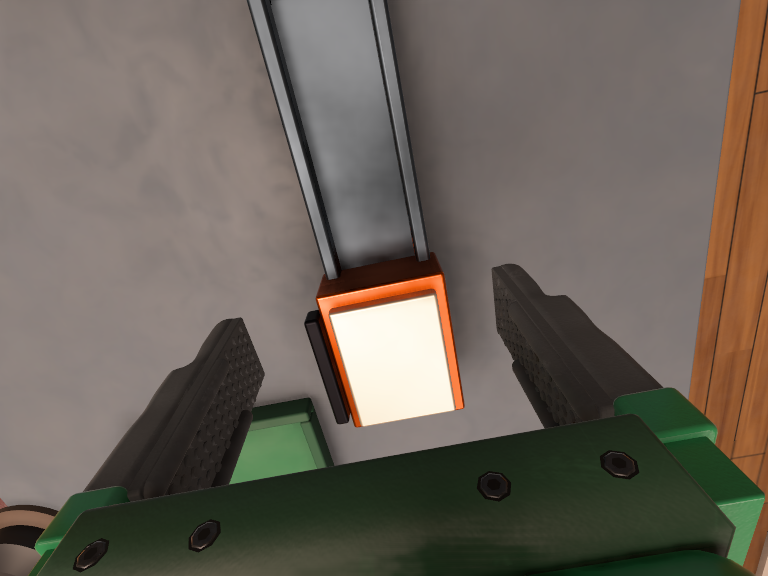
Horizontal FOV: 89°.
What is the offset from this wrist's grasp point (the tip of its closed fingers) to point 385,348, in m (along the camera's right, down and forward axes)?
(0.005, 0.018, 0.053)

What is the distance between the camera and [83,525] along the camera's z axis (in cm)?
6.4

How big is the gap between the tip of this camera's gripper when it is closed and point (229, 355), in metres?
0.053

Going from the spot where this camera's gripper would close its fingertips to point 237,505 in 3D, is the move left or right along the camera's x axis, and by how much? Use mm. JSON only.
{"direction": "left", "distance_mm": 18}

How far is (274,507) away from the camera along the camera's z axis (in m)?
0.060

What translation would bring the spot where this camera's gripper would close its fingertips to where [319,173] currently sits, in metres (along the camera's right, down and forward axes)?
(-0.030, -0.076, 0.059)

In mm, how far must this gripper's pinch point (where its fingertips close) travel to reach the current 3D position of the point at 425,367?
70

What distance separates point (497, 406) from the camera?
0.959ft

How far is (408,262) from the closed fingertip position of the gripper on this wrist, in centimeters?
7.5

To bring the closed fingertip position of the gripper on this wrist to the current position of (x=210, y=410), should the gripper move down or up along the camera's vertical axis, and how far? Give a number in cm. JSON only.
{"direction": "down", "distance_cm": 2.2}

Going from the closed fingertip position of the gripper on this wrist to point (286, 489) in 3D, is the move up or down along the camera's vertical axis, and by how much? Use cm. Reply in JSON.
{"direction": "down", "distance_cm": 1.8}

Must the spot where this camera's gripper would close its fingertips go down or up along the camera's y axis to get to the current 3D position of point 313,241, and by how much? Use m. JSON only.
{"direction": "up", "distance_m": 0.042}

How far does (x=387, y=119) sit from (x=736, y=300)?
1.307m

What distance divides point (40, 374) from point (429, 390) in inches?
10.63

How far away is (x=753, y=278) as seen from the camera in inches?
41.30

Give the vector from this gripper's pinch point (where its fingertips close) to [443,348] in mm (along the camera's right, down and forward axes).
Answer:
(36, 18, 53)

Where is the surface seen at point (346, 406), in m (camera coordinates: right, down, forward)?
(-0.022, 0.069, 0.228)

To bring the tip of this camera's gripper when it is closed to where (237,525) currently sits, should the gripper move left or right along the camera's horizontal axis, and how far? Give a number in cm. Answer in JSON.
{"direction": "left", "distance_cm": 1.7}

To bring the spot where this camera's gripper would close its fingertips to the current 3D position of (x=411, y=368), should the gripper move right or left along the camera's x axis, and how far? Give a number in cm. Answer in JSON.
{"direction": "right", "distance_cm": 1.9}

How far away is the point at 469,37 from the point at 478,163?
62 mm
